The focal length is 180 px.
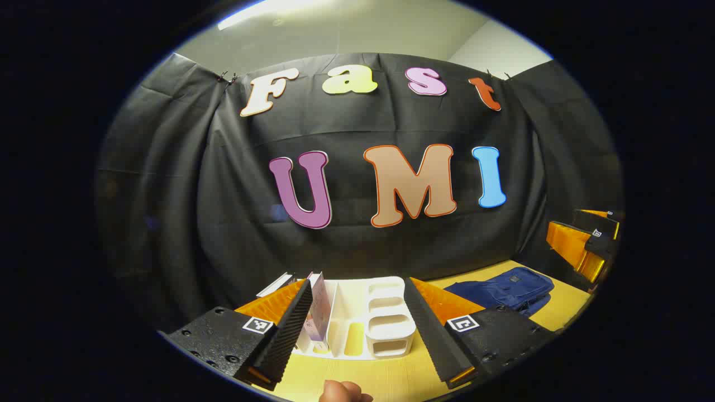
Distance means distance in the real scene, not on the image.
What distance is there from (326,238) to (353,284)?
0.249 m

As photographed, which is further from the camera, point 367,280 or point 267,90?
point 267,90

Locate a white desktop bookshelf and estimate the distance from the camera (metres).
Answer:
(371, 318), 0.303 metres

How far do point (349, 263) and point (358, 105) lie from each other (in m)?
0.724

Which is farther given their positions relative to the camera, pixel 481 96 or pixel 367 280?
pixel 481 96

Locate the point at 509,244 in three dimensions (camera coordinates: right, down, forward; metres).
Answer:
(0.767, 0.230, 0.644)

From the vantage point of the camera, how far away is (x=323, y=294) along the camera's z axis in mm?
414

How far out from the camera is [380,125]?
61.8 centimetres

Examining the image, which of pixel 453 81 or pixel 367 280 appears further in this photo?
pixel 453 81

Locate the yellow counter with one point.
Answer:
(357,379)

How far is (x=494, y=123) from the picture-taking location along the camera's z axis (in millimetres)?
631

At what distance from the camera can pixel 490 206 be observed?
25.03 inches

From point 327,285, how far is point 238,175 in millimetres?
565

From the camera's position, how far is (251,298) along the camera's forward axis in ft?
1.910

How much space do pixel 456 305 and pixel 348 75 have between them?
0.924 meters

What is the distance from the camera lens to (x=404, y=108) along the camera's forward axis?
2.034ft

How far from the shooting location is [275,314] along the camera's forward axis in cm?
8.0

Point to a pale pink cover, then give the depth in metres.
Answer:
(319, 307), 0.358 metres

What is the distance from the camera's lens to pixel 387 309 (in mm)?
340

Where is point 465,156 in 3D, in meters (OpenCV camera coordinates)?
(0.445, -0.226, 0.627)
